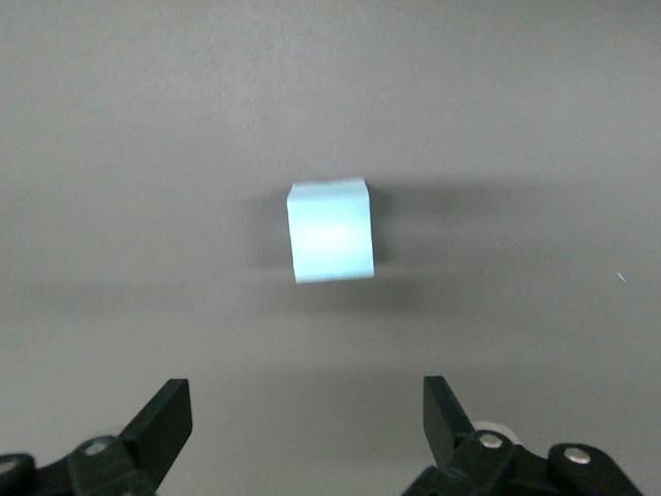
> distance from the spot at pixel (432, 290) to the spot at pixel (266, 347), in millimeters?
165 mm
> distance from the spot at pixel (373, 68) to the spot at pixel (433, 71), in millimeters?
46 mm
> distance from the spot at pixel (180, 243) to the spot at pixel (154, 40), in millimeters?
160 mm
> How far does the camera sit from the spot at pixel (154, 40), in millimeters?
299 mm
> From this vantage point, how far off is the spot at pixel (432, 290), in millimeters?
366 mm
